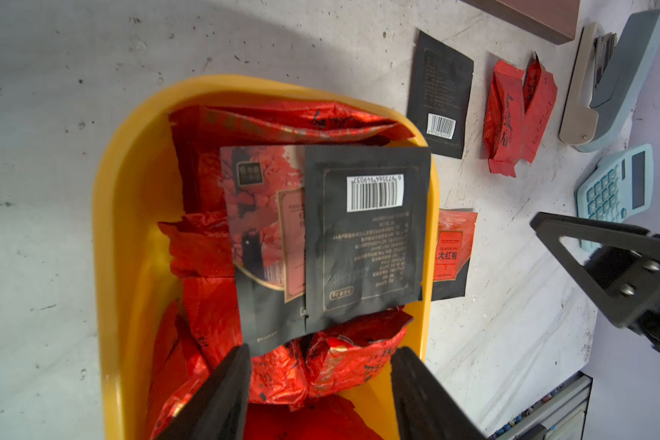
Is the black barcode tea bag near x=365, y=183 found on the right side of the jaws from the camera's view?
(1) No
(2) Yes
(2)
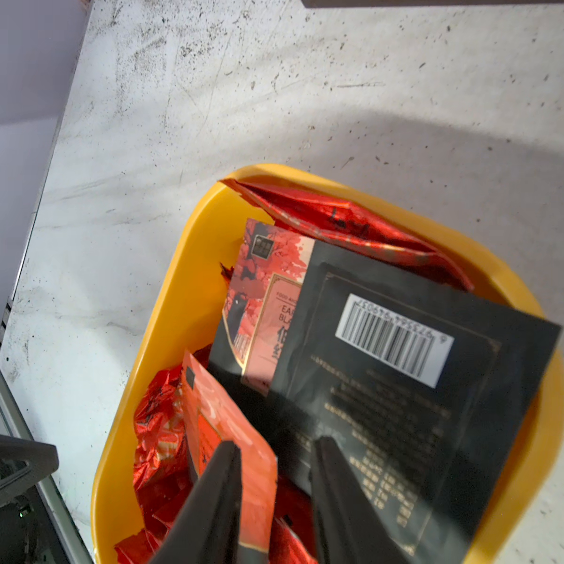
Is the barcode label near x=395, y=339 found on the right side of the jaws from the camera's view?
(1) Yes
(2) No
(1)
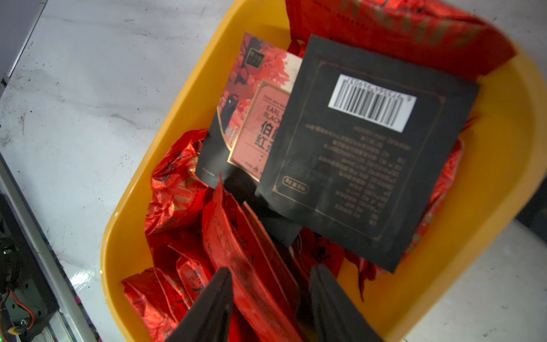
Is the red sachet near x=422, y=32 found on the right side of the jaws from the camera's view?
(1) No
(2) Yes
(2)
